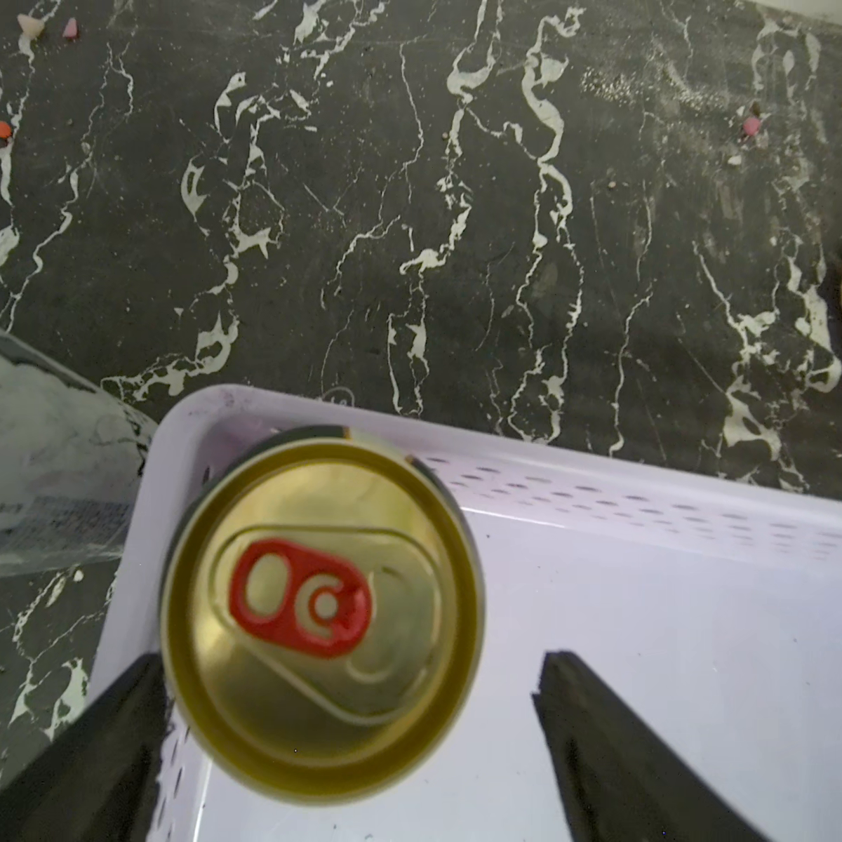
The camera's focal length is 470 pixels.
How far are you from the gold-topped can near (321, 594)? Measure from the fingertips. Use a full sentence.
The gold-topped can near (321, 594) sits 1.0 inches from the gripper's fingertips.

